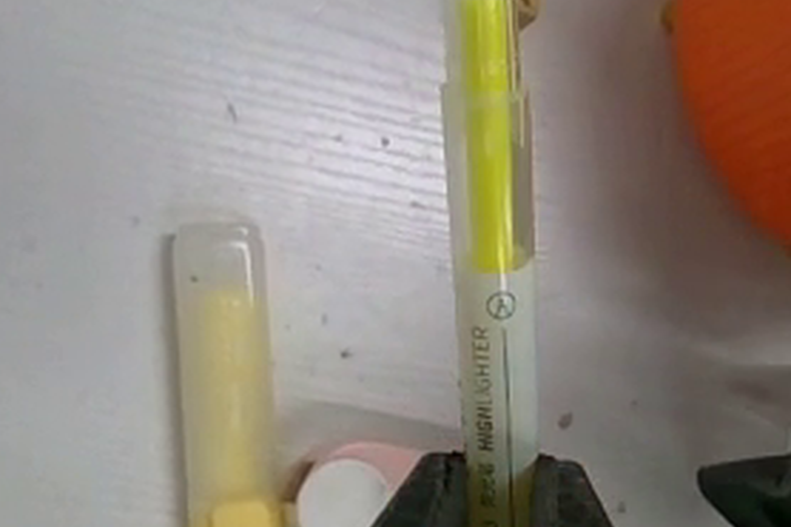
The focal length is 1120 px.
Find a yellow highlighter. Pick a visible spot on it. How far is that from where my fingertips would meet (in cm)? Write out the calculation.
Where the fingertips would meet: at (510, 479), depth ≈ 14.9 cm
Yellow highlighter: at (226, 383), depth ≈ 28.8 cm
Forward = object depth - fingertip depth = 28.8 - 14.9 = 13.9 cm
Right of the fingertips ≈ -7.9 cm
Down from the fingertips ≈ -1.0 cm
Straight-line distance = √(forward² + right² + down²) = √(13.9² + (-7.9)² + (-1.0)²) = 16.0 cm
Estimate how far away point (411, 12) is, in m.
0.328
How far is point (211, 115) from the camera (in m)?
0.303
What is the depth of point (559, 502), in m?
0.121
